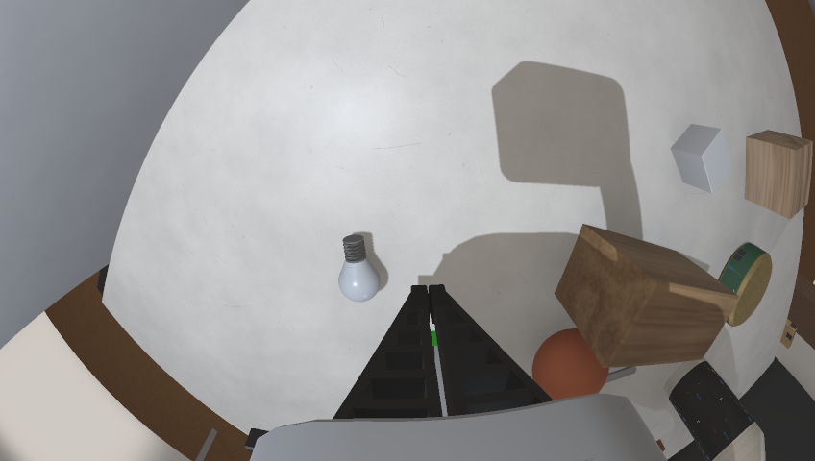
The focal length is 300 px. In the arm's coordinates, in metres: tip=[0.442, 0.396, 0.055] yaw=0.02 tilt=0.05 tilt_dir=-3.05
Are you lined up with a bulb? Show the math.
Bulb: pixel (358, 271)
Going straight down, the gripper lands at: (424, 243)
Gap right in the image ≈ -0.035 m
Gap up in the image ≈ -0.007 m
Image right, in the arm's axes = (cos(yaw), sin(yaw)) = (cos(0.02), sin(0.02)) = (1.000, 0.020)
Image up, in the arm's axes = (-sin(yaw), cos(yaw)) = (-0.020, 1.000)
Move = gap right × image right + gap up × image up = -0.035 × (1.000, 0.020) + (-0.007) × (-0.020, 1.000) = (-0.035, -0.008) m
Target = tip + move = (0.442, 0.396) + (-0.035, -0.008) = (0.407, 0.388) m
Length of the move = √((-0.035)² + (-0.008)²) = 0.036 m
Lined up (within 0.02 m)? 0.036 ≥ 0.02, so no
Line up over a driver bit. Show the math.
Driver bit: pixel (621, 374)
Going straight down, the gripper lands at: (424, 243)
Gap right in the image ≈ 0.190 m
Gap up in the image ≈ -0.135 m
Image right, in the arm's axes = (cos(yaw), sin(yaw)) = (cos(0.02), sin(0.02)) = (1.000, 0.020)
Image up, in the arm's axes = (-sin(yaw), cos(yaw)) = (-0.020, 1.000)
Move = gap right × image right + gap up × image up = 0.190 × (1.000, 0.020) + (-0.135) × (-0.020, 1.000) = (0.193, -0.131) m
Target = tip + move = (0.442, 0.396) + (0.193, -0.131) = (0.635, 0.265) m
Length of the move = √(0.193² + (-0.131)²) = 0.233 m
Lined up to begin with (within 0.02 m)? 0.233 ≥ 0.02, so no
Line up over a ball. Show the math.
Ball: pixel (568, 366)
Going straight down, the gripper lands at: (424, 243)
Gap right in the image ≈ 0.090 m
Gap up in the image ≈ -0.065 m
Image right, in the arm's axes = (cos(yaw), sin(yaw)) = (cos(0.02), sin(0.02)) = (1.000, 0.020)
Image up, in the arm's axes = (-sin(yaw), cos(yaw)) = (-0.020, 1.000)
Move = gap right × image right + gap up × image up = 0.090 × (1.000, 0.020) + (-0.065) × (-0.020, 1.000) = (0.091, -0.063) m
Target = tip + move = (0.442, 0.396) + (0.091, -0.063) = (0.533, 0.333) m
Length of the move = √(0.091² + (-0.063)²) = 0.111 m
Lined up to begin with (within 0.02 m)? 0.111 ≥ 0.02, so no
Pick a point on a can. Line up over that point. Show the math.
Can: pixel (737, 276)
Going straight down, the gripper lands at: (424, 243)
Gap right in the image ≈ 0.298 m
Gap up in the image ≈ -0.030 m
Image right, in the arm's axes = (cos(yaw), sin(yaw)) = (cos(0.02), sin(0.02)) = (1.000, 0.020)
Image up, in the arm's axes = (-sin(yaw), cos(yaw)) = (-0.020, 1.000)
Move = gap right × image right + gap up × image up = 0.298 × (1.000, 0.020) + (-0.030) × (-0.020, 1.000) = (0.299, -0.024) m
Target = tip + move = (0.442, 0.396) + (0.299, -0.024) = (0.741, 0.372) m
Length of the move = √(0.299² + (-0.024)²) = 0.300 m
Lined up to begin with (within 0.02 m)? 0.300 ≥ 0.02, so no
